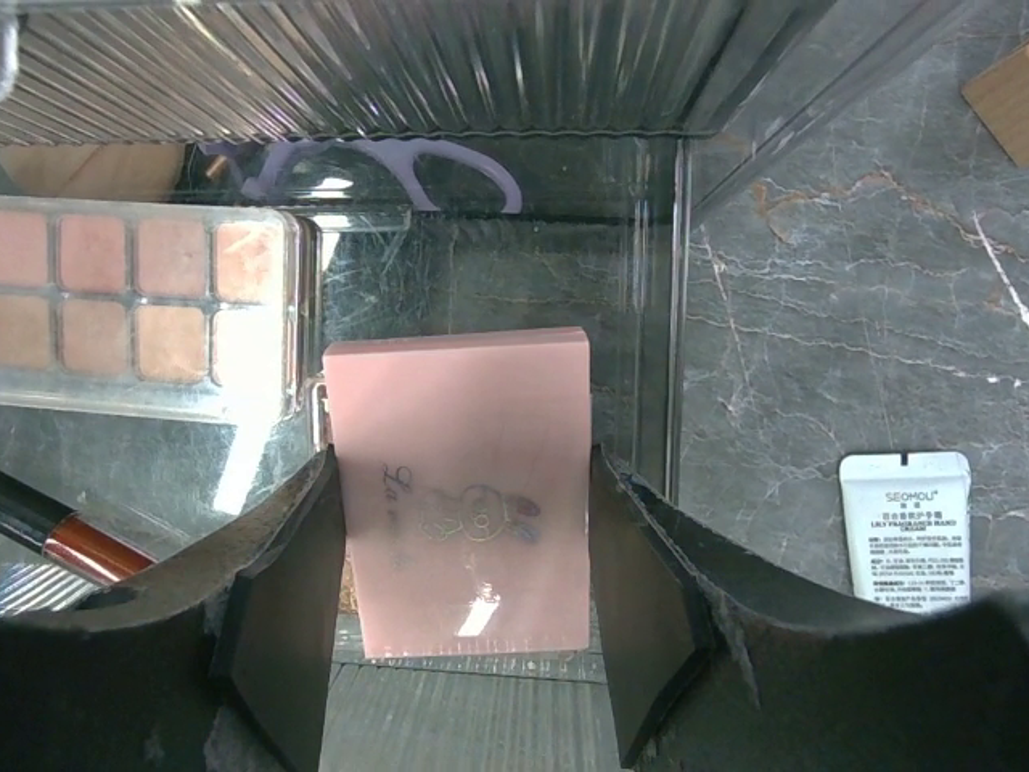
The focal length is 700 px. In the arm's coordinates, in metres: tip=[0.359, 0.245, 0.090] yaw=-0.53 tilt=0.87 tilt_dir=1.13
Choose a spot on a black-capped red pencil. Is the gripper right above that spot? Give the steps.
Black-capped red pencil: at (23, 513)
Spot straight below the gripper: (469, 466)
Offset right in the image ≈ -0.119 m
Offset up in the image ≈ -0.018 m
Image right, in the arm's axes = (cos(yaw), sin(yaw)) = (cos(-0.53), sin(-0.53)) = (0.863, -0.506)
Image up, in the arm's axes = (-sin(yaw), cos(yaw)) = (0.506, 0.863)
Move = offset right × image right + offset up × image up = -0.119 × (0.863, -0.506) + (-0.018) × (0.506, 0.863) = (-0.112, 0.045) m
Target = tip + move = (0.359, 0.245) + (-0.112, 0.045) = (0.247, 0.290) m
Length of the move = √((-0.112)² + 0.045²) = 0.121 m
Lined up (within 0.02 m)? 0.121 ≥ 0.02, so no
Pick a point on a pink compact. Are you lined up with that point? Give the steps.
Pink compact: at (457, 420)
Spot straight below the gripper: (469, 466)
Offset right in the image ≈ -0.002 m
Offset up in the image ≈ 0.011 m
Image right, in the arm's axes = (cos(yaw), sin(yaw)) = (cos(-0.53), sin(-0.53)) = (0.863, -0.506)
Image up, in the arm's axes = (-sin(yaw), cos(yaw)) = (0.506, 0.863)
Move = offset right × image right + offset up × image up = -0.002 × (0.863, -0.506) + 0.011 × (0.506, 0.863) = (0.004, 0.011) m
Target = tip + move = (0.359, 0.245) + (0.004, 0.011) = (0.363, 0.256) m
Length of the move = √(0.004² + 0.011²) = 0.012 m
Lined up (within 0.02 m)? 0.012 < 0.02, so yes
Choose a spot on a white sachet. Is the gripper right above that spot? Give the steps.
White sachet: at (906, 526)
Spot straight below the gripper: (469, 466)
Offset right in the image ≈ 0.125 m
Offset up in the image ≈ -0.027 m
Image right, in the arm's axes = (cos(yaw), sin(yaw)) = (cos(-0.53), sin(-0.53)) = (0.863, -0.506)
Image up, in the arm's axes = (-sin(yaw), cos(yaw)) = (0.506, 0.863)
Move = offset right × image right + offset up × image up = 0.125 × (0.863, -0.506) + (-0.027) × (0.506, 0.863) = (0.094, -0.087) m
Target = tip + move = (0.359, 0.245) + (0.094, -0.087) = (0.453, 0.158) m
Length of the move = √(0.094² + (-0.087)²) = 0.128 m
Lined up (within 0.02 m)? 0.128 ≥ 0.02, so no
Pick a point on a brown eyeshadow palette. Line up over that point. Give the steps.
Brown eyeshadow palette: at (42, 299)
Spot straight below the gripper: (469, 466)
Offset right in the image ≈ -0.111 m
Offset up in the image ≈ 0.038 m
Image right, in the arm's axes = (cos(yaw), sin(yaw)) = (cos(-0.53), sin(-0.53)) = (0.863, -0.506)
Image up, in the arm's axes = (-sin(yaw), cos(yaw)) = (0.506, 0.863)
Move = offset right × image right + offset up × image up = -0.111 × (0.863, -0.506) + 0.038 × (0.506, 0.863) = (-0.077, 0.089) m
Target = tip + move = (0.359, 0.245) + (-0.077, 0.089) = (0.282, 0.334) m
Length of the move = √((-0.077)² + 0.089²) = 0.118 m
Lined up to begin with (within 0.02 m)? 0.118 ≥ 0.02, so no
